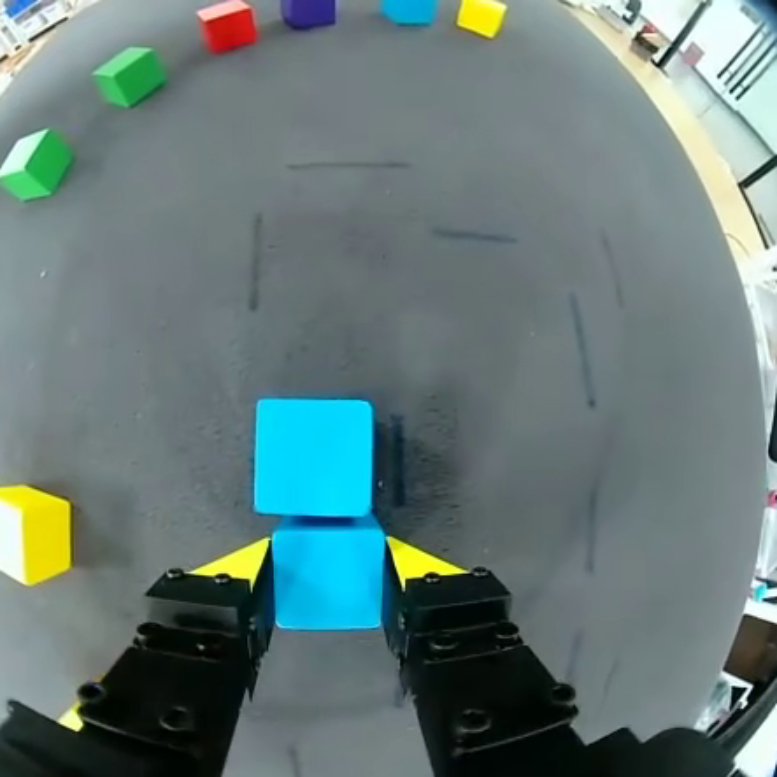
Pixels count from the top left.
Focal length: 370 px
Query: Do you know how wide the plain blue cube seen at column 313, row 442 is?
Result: ~1.2 in
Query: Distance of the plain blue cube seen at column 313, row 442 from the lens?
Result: ~3.6 in
